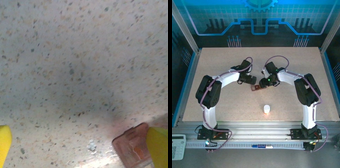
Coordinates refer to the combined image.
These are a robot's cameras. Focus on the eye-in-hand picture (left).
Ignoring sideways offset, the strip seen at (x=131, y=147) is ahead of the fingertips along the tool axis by 1.9 cm.
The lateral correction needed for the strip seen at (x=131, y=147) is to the right.
